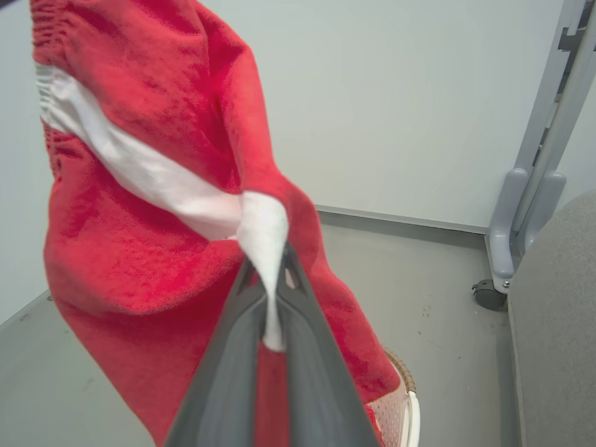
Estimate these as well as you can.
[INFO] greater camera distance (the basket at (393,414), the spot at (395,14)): spot at (395,14)
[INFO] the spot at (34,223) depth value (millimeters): 625
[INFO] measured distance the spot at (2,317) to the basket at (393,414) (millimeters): 839
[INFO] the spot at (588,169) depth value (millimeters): 679
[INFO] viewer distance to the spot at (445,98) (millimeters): 705
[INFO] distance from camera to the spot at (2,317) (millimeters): 596
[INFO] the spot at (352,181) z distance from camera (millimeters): 872
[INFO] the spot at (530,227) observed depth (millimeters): 752
